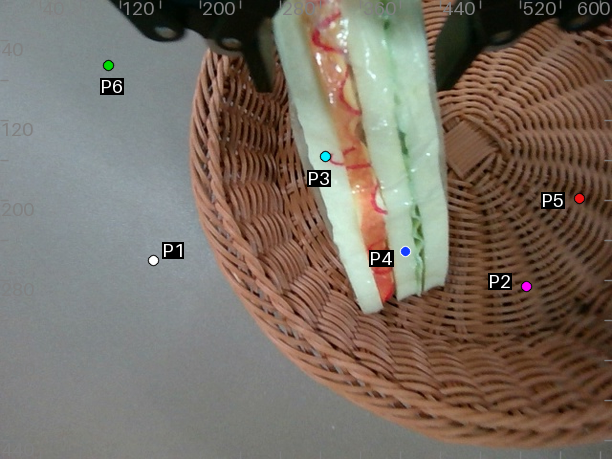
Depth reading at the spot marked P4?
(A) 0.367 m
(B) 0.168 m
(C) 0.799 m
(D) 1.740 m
(B)
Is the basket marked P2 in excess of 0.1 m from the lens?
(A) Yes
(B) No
(A)
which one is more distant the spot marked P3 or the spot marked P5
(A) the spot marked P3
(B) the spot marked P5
(B)
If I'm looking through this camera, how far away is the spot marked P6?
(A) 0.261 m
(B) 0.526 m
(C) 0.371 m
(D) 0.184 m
(A)
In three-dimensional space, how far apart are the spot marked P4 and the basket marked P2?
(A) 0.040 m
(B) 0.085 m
(B)
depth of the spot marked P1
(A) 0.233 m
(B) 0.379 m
(A)
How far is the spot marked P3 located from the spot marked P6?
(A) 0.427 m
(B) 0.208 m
(B)
